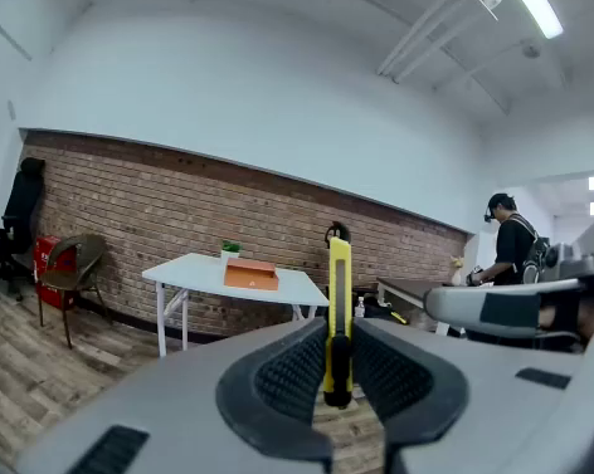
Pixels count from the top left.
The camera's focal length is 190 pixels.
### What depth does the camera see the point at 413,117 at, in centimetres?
155.7 cm

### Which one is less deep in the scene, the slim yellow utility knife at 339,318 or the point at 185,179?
the slim yellow utility knife at 339,318

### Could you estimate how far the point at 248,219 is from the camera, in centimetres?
148.7 cm

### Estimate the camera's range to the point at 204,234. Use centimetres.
143.6 cm

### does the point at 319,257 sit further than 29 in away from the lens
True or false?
true

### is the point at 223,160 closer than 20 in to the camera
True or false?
false

